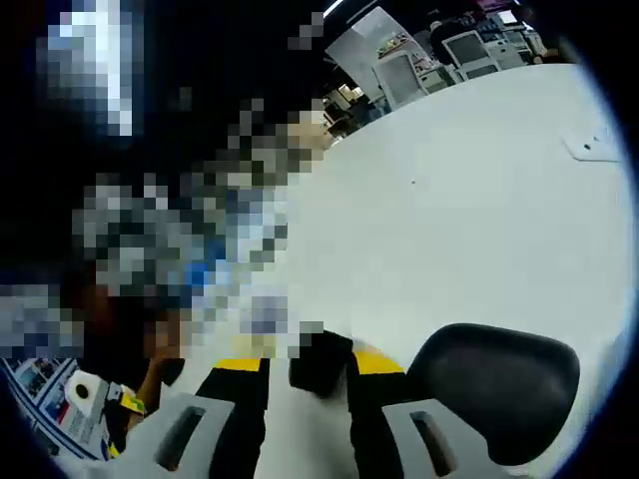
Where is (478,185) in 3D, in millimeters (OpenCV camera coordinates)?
(162, -65, 148)

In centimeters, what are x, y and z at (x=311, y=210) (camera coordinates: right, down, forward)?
(-0.1, -9.3, 45.4)

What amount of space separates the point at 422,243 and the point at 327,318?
0.108 metres

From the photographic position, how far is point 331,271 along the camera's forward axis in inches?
9.28

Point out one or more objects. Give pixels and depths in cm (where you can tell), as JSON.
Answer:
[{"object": "rounded black earbud case", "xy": [494, 389]}, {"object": "small black earbud", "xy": [321, 359], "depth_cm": 12.3}, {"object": "white table", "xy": [449, 200], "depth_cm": 17.0}]

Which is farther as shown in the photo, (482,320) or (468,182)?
(468,182)

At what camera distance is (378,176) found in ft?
1.064

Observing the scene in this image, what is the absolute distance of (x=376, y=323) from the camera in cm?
14.5

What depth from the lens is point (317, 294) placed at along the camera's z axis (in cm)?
22.5

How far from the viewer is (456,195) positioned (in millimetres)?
166

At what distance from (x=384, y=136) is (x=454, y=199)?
1.374ft

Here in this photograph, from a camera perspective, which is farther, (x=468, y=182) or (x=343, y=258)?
(x=343, y=258)

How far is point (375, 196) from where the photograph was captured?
11.20 inches

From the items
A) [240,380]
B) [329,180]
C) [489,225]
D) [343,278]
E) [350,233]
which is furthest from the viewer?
[329,180]

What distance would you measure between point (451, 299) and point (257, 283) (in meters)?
0.326

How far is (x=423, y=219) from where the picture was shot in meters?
0.182

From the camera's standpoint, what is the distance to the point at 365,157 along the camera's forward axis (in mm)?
454

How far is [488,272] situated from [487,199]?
7.8 centimetres
